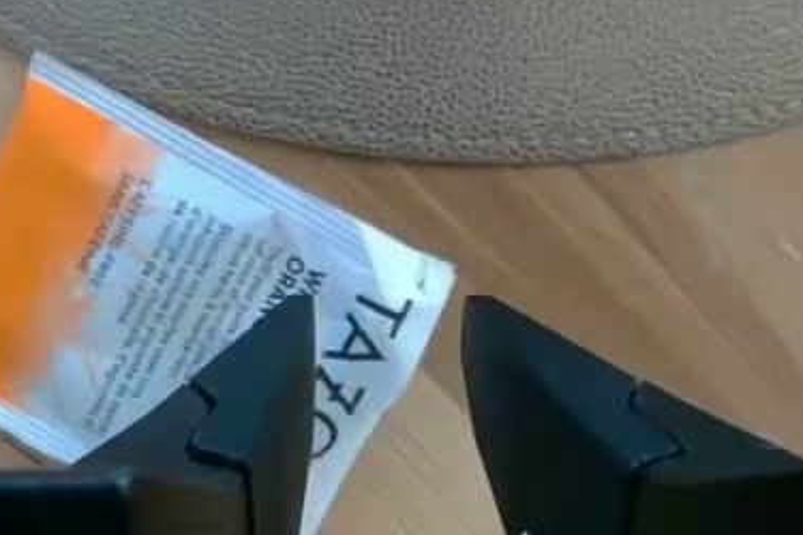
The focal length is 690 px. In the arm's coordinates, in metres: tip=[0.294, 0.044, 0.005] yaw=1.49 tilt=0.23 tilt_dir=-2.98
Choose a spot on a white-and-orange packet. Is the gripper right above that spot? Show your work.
White-and-orange packet: at (129, 279)
Where the gripper would land: (398, 292)
Offset right in the image ≈ -0.048 m
Offset up in the image ≈ 0.002 m
Image right, in the arm's axes = (cos(yaw), sin(yaw)) = (cos(1.49), sin(1.49)) = (0.081, 0.997)
Image up, in the arm's axes = (-sin(yaw), cos(yaw)) = (-0.997, 0.081)
Move = offset right * image right + offset up * image up = -0.048 * (0.081, 0.997) + 0.002 * (-0.997, 0.081) = (-0.006, -0.048) m
New position = tip + move = (0.294, 0.044) + (-0.006, -0.048) = (0.288, -0.004) m
Length of the move = sqrt((-0.006)^2 + (-0.048)^2) = 0.048 m
Lined up (within 0.02 m)? 0.048 >= 0.02, so no
